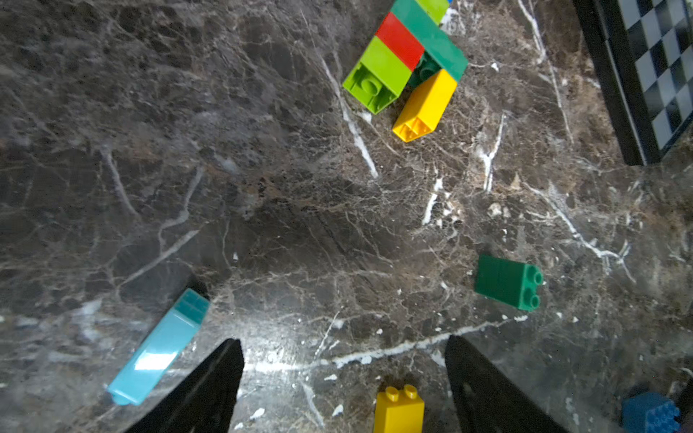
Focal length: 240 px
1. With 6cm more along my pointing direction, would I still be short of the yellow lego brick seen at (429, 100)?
yes
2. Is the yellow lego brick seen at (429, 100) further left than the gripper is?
no
